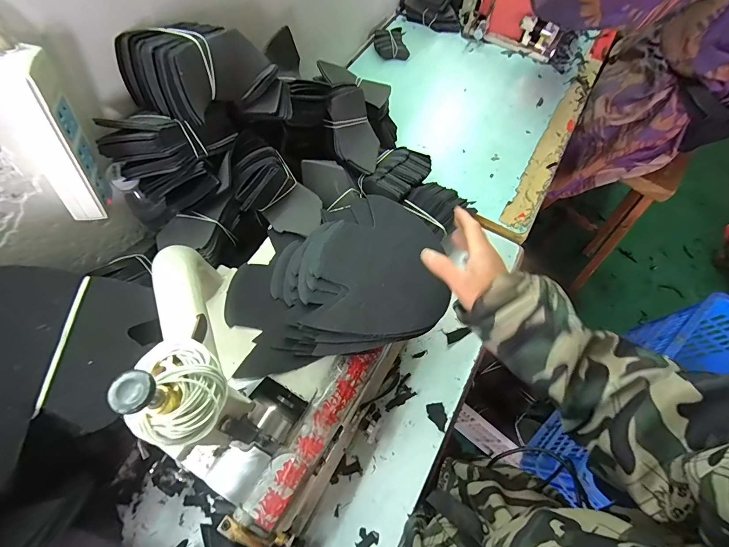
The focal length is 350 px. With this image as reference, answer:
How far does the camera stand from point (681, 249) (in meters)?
1.60

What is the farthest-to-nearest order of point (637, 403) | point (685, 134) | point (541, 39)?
1. point (541, 39)
2. point (685, 134)
3. point (637, 403)

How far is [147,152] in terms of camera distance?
1.321ft

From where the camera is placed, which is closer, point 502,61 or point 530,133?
point 530,133

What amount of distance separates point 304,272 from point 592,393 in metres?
0.32

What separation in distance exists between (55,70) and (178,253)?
0.660ft

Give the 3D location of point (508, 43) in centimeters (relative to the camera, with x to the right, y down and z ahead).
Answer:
(37.3, -59.3, 90.2)

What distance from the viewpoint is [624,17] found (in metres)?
0.58

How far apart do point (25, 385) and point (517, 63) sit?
1.11 metres

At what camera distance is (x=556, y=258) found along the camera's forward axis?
1.61 metres

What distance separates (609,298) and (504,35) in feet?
3.61

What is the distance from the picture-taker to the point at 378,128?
2.159 ft

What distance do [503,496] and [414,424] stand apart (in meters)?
0.15

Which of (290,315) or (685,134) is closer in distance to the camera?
(290,315)

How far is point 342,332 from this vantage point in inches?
15.30

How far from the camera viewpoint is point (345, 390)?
16.23 inches

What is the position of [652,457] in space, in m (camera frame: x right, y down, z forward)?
(0.246, 0.158, 0.298)

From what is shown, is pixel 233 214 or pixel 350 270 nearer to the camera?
pixel 350 270

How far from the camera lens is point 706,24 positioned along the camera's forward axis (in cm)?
61.0

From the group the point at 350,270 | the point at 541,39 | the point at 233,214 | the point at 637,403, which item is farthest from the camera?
the point at 541,39

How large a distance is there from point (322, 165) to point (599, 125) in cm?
69.6

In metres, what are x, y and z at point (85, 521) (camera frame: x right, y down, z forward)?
(-0.298, 0.264, 0.372)

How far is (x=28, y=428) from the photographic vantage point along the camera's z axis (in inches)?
12.42
